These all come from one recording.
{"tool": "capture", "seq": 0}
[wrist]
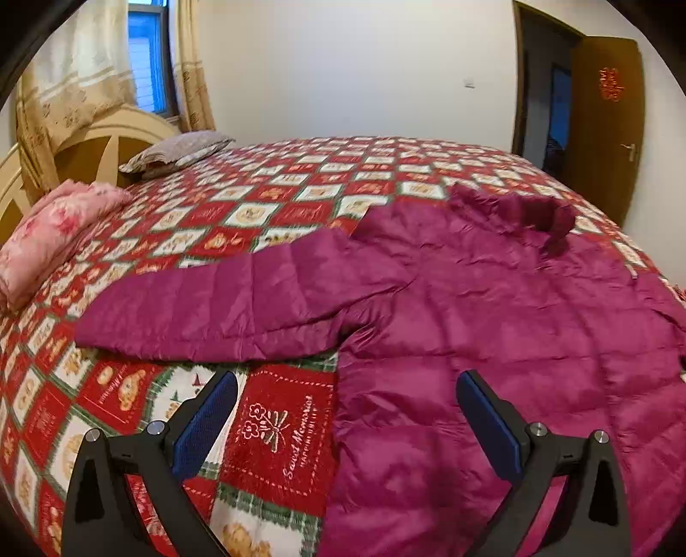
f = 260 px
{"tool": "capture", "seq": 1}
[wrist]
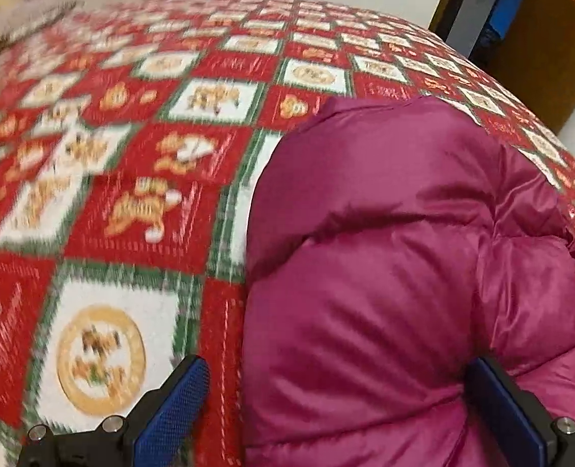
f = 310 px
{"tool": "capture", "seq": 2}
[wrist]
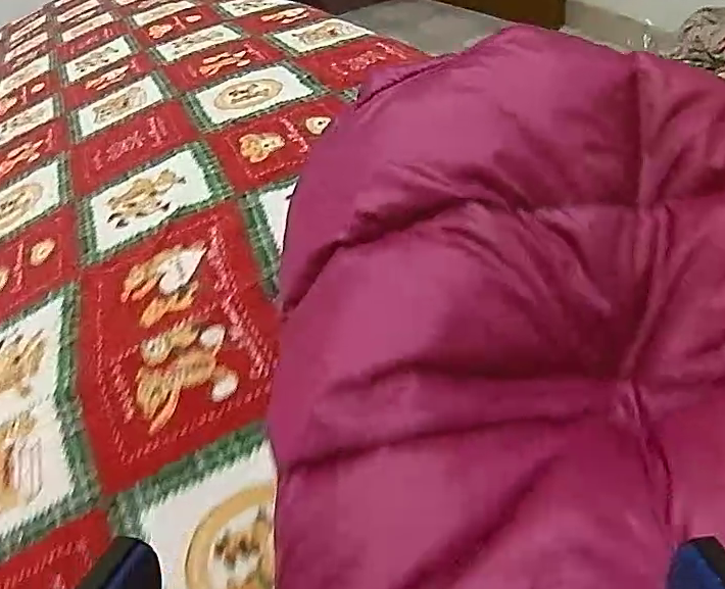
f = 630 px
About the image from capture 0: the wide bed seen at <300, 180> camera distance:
0.490 m.
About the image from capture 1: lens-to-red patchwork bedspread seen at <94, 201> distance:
0.162 m.
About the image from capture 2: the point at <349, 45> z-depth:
0.444 m.
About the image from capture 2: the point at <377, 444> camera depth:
0.137 m.
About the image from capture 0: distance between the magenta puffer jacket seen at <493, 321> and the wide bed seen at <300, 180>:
0.454 m.
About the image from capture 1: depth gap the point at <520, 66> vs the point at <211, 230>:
1.423 m.
